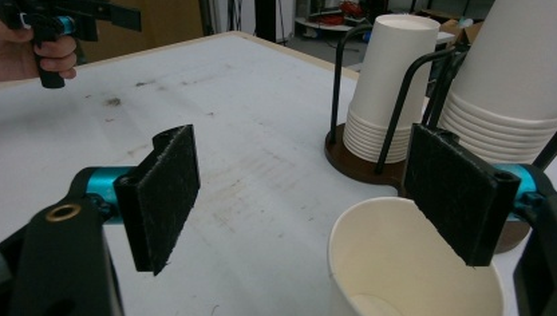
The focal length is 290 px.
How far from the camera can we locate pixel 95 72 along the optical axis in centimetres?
52.3

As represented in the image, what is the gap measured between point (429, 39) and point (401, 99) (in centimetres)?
5.2

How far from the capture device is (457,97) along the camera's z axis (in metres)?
0.205

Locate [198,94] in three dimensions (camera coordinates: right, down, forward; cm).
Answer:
(-12.5, -10.0, 45.7)

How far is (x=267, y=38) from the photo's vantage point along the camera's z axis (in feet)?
4.867

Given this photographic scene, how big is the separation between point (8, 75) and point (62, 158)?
119 millimetres

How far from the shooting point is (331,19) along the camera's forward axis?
2.884 meters

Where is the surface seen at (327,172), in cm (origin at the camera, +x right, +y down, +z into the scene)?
(5.2, 1.5, 31.1)

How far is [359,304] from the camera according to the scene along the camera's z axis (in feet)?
0.657

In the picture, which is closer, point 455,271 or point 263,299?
point 455,271

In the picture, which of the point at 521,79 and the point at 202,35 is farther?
the point at 202,35

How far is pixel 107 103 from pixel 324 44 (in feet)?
8.749

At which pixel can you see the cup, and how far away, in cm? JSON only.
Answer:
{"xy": [410, 264], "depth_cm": 17.1}

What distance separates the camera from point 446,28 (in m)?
1.729

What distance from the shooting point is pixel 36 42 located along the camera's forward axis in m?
0.315

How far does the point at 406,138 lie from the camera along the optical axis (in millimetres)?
288

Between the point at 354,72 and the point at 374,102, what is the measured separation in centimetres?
27.6

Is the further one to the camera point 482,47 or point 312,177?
point 312,177
